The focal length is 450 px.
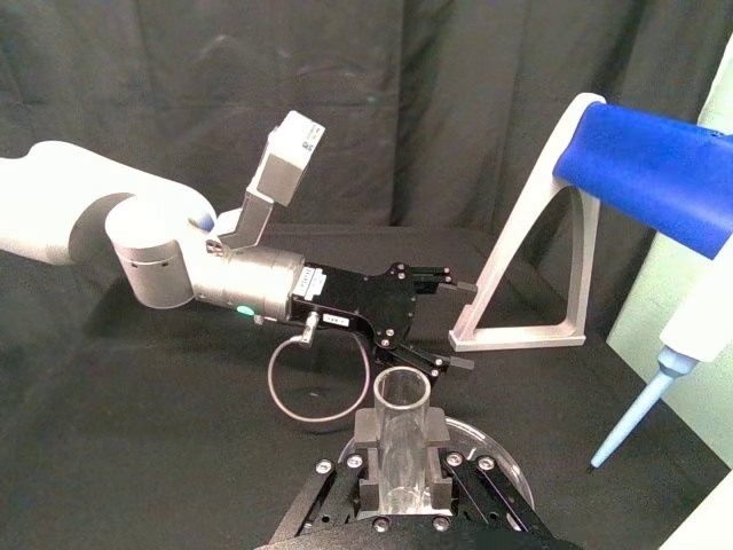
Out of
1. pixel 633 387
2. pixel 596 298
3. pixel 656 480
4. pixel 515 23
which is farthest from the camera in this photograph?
pixel 596 298

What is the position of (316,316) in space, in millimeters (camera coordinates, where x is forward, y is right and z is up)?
(357, -39, -32)

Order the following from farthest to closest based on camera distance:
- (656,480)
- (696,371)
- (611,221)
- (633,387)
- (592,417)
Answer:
(611,221) → (696,371) → (633,387) → (592,417) → (656,480)

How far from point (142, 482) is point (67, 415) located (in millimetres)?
107

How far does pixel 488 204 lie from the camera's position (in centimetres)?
81.9

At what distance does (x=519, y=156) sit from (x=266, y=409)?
60.2 centimetres

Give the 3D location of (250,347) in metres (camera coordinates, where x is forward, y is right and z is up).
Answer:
(0.481, -0.123, -0.077)

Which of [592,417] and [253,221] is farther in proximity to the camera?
[592,417]

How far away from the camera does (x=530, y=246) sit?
2.907 feet

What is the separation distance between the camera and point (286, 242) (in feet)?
2.393

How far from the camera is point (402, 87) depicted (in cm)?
70.5

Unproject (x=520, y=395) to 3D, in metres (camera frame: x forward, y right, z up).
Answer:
(0.458, 0.158, -0.122)

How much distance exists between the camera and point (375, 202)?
79.4 centimetres

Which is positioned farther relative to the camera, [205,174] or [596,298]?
[596,298]

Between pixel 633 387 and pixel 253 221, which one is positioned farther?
pixel 633 387

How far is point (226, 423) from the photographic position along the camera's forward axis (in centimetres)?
38.9

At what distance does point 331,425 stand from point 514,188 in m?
0.576

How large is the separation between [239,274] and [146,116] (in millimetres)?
493

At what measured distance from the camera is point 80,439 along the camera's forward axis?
36.2 cm

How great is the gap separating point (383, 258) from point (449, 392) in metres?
0.295

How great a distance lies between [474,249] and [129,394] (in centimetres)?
55.5

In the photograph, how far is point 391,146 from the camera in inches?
29.39

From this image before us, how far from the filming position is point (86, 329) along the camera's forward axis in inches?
19.04
